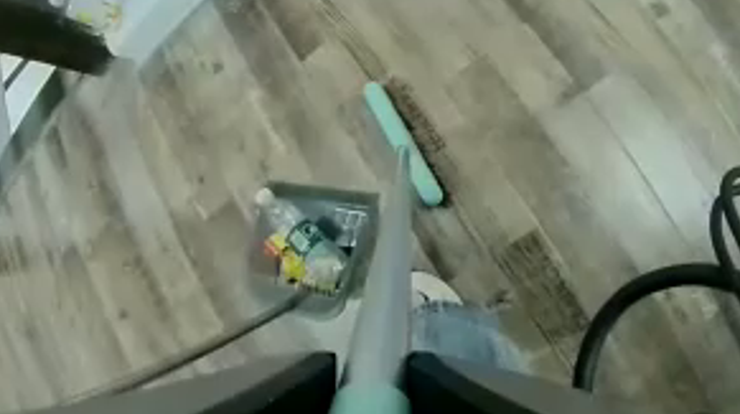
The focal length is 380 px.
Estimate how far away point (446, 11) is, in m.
0.694
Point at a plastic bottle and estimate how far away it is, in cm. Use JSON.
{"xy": [306, 250], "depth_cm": 74.9}
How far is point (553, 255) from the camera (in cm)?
62.5
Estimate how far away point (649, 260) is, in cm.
57.6
